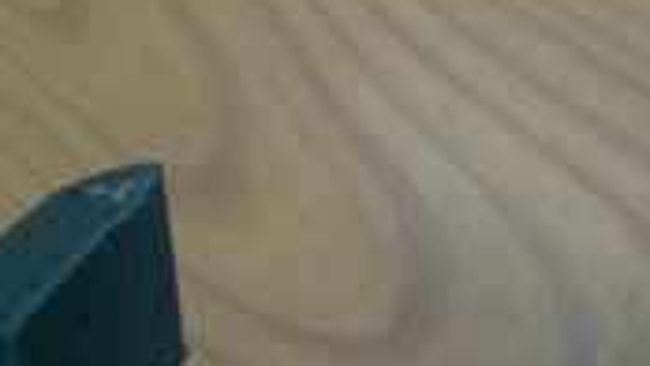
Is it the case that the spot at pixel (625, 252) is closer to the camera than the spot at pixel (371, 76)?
yes
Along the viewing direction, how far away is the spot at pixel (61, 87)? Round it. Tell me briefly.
Close to 20 cm.
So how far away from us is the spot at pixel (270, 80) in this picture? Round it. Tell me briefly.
Close to 18 cm.
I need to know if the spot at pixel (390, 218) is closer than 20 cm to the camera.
yes
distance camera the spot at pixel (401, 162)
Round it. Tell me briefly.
About 16 cm from the camera.
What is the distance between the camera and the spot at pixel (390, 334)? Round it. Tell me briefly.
Maybe 14 cm.
